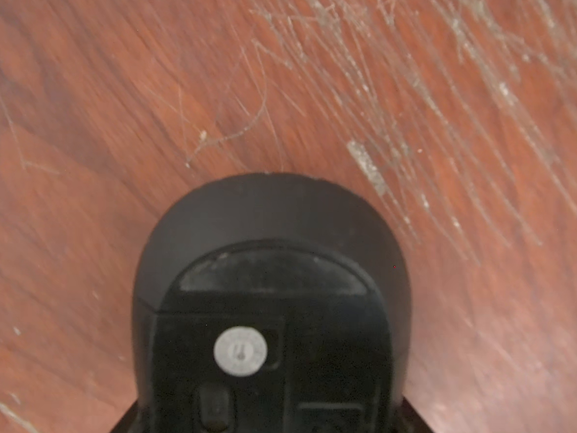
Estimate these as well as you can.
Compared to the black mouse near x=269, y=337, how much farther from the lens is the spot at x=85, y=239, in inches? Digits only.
1.5
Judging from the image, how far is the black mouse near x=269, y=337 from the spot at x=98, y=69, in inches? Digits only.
3.5
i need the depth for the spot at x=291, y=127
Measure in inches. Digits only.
3.7
